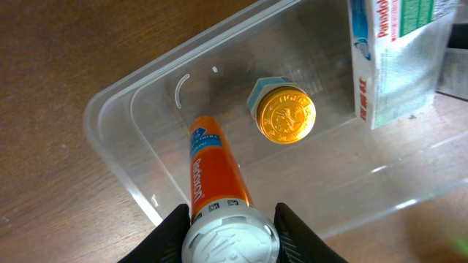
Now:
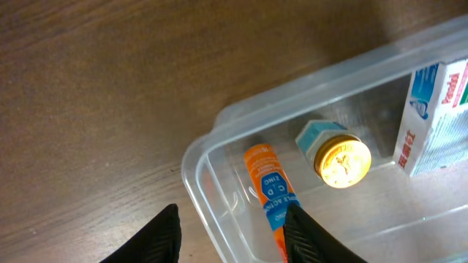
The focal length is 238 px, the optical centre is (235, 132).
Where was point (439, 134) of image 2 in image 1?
[387, 76]
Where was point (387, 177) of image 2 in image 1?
[353, 134]
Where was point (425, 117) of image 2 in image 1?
[369, 57]
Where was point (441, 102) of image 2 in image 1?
[377, 36]
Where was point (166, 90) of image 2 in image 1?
[107, 63]
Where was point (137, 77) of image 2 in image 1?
[76, 51]
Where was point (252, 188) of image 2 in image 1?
hidden
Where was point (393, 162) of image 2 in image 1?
[357, 117]
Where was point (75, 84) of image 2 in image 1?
[14, 65]
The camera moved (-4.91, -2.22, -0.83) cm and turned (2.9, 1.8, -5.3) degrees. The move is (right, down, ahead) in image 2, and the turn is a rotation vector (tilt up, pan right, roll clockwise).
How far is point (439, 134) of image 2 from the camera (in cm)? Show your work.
Match in image 1: (387, 76)
Lens distortion: small
Without the rotation = (387, 76) rotated by (-2.9, -1.8, 5.3) degrees = (379, 103)
Disparity in x = 379 - 439 = -60 px
Pixels from centre = 379 - 235 = 144 px
Depth = (focal length × move right - pixels from centre × move ahead) / disparity = (238 × (-4.91) - 144 × (-0.83)) / (-60) = (-1168.58 - (-119.52)) / (-60) = -1049.06 / (-60) = 17.5 cm
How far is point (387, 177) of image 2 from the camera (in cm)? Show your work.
Match in image 1: (353, 134)
Lens distortion: small
Without the rotation = (353, 134) rotated by (-2.9, -1.8, 5.3) degrees = (343, 156)
Disparity in x = 343 - 387 = -44 px
Pixels from centre = 343 - 235 = 108 px
Depth = (focal length × move right - pixels from centre × move ahead) / disparity = (238 × (-4.91) - 108 × (-0.83)) / (-44) = (-1168.58 - (-89.64)) / (-44) = -1078.94 / (-44) = 24.5 cm
